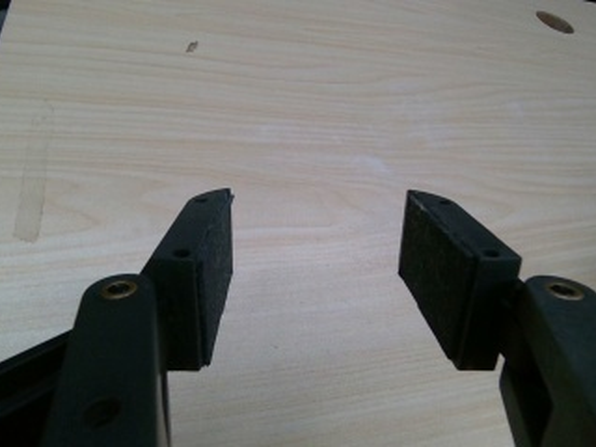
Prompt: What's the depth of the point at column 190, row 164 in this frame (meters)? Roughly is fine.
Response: 0.22 m

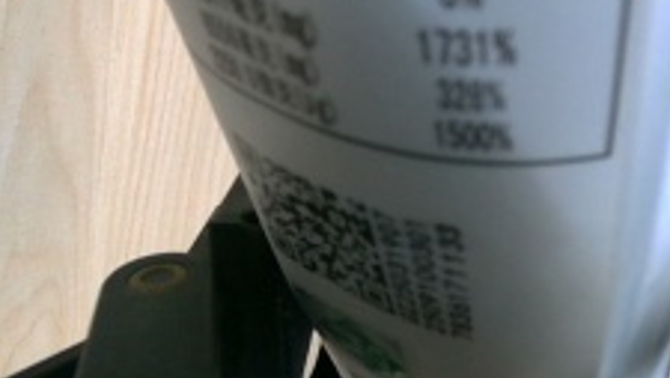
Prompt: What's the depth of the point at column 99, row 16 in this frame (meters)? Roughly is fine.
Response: 0.22 m

